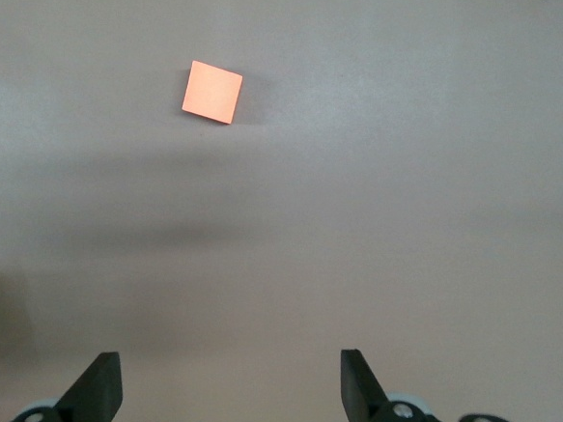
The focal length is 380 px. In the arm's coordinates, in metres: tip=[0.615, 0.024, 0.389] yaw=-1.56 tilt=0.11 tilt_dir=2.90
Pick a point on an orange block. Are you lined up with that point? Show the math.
Orange block: pixel (211, 93)
Spot straight below the gripper: (253, 201)
Error right in the image ≈ -0.047 m
Error up in the image ≈ 0.146 m
Image right, in the arm's axes = (cos(yaw), sin(yaw)) = (cos(-1.56), sin(-1.56)) = (0.011, -1.000)
Image up, in the arm's axes = (-sin(yaw), cos(yaw)) = (1.000, 0.011)
Move = error right · image right + error up · image up = -0.047 · (0.011, -1.000) + 0.146 · (1.000, 0.011) = (0.145, 0.049) m
Goal = tip + move = (0.615, 0.024) + (0.145, 0.049) = (0.760, 0.073) m
Distance to move = √(0.145² + 0.049²) = 0.153 m
Lined up (within 0.02 m)? 0.153 ≥ 0.02, so no
